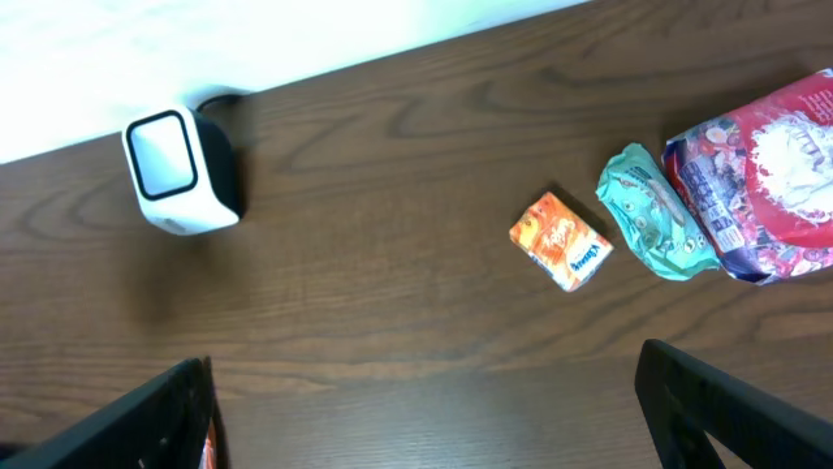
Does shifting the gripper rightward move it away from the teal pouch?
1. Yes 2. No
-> 2.
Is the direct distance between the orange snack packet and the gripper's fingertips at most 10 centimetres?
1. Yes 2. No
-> 2.
